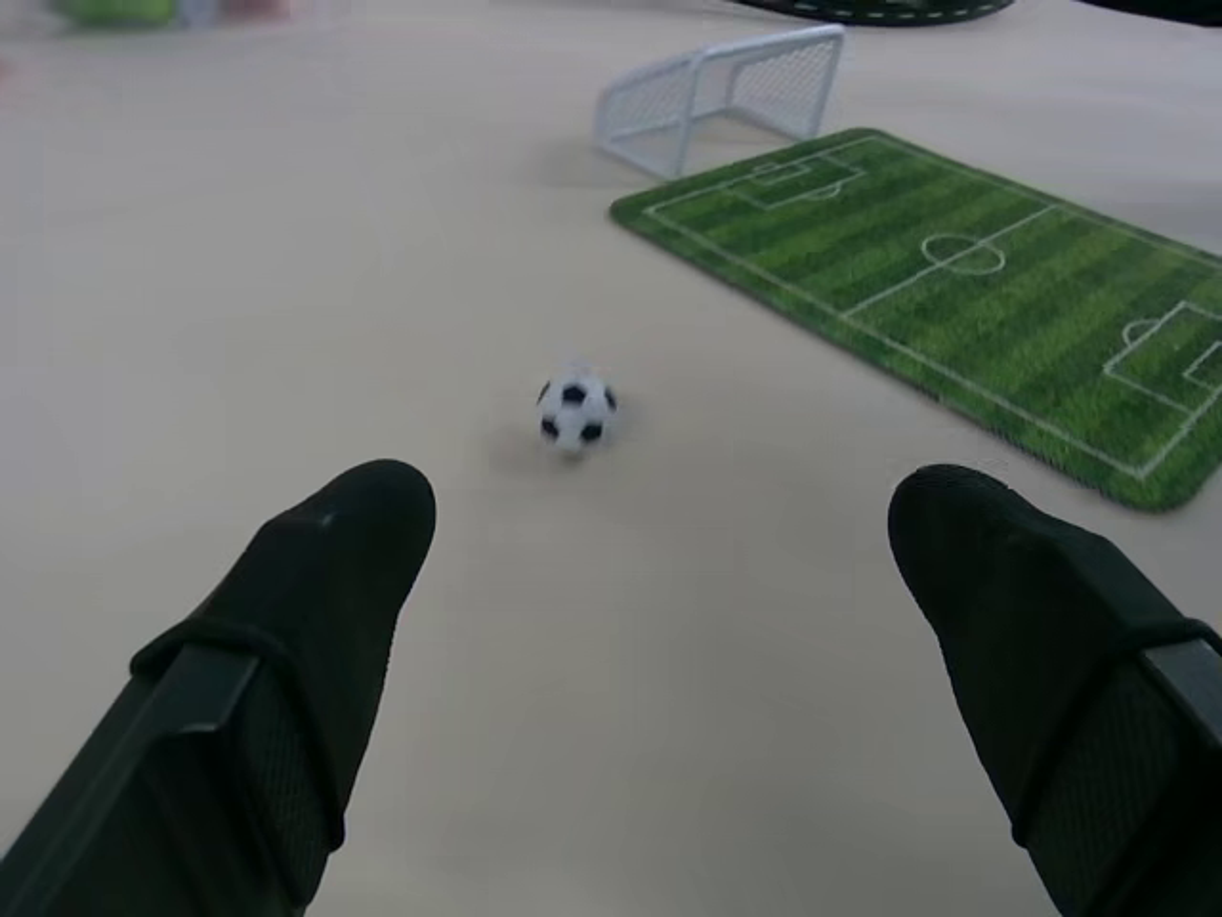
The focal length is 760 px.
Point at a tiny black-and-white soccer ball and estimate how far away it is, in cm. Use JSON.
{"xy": [579, 405], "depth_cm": 19.5}
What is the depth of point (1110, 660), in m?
0.064
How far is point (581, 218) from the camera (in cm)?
32.0
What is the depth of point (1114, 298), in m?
0.286
